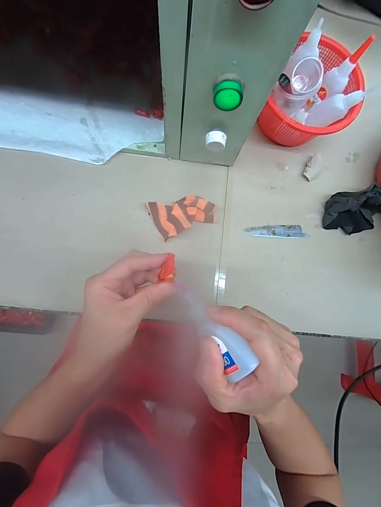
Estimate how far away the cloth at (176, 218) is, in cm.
32.9
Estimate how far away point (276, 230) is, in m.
0.347
